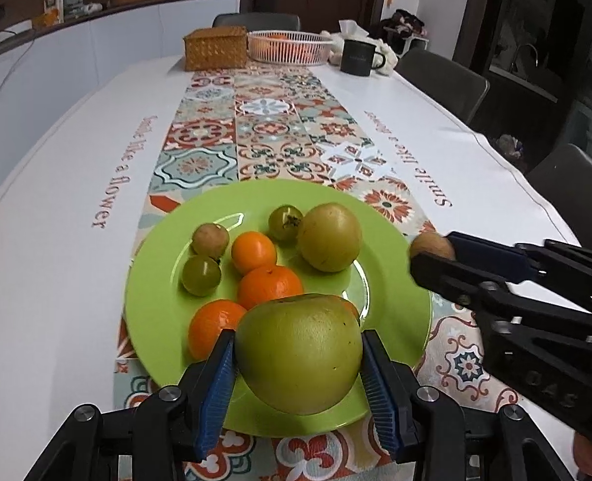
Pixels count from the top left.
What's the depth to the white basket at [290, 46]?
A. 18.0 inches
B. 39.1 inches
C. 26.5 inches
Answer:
C
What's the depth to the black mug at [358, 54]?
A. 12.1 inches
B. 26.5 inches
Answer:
B
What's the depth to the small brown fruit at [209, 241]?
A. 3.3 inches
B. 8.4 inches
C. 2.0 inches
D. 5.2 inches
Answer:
B
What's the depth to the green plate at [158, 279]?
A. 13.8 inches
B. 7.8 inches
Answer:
B
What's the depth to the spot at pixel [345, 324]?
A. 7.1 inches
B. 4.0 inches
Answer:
B
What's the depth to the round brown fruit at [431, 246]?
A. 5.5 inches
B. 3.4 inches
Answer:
A
